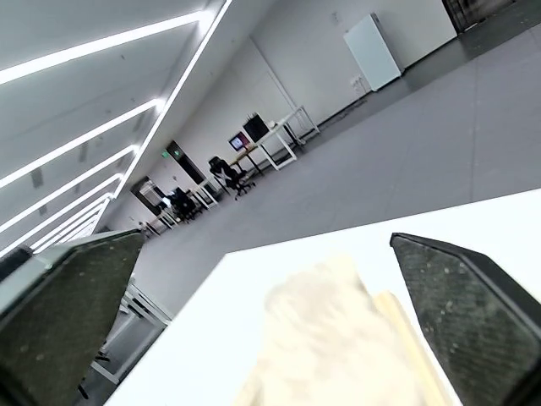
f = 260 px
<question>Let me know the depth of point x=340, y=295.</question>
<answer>Around 37.3 cm.</answer>
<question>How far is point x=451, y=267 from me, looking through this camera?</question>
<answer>Looks like 6.5 cm.</answer>
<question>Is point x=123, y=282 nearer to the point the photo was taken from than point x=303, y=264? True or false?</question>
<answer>True</answer>
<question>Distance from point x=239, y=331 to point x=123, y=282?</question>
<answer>It's about 42.8 cm.</answer>
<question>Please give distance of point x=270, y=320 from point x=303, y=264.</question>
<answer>roughly 12.7 cm</answer>
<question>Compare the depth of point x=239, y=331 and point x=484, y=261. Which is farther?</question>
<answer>Looks like point x=239, y=331.</answer>
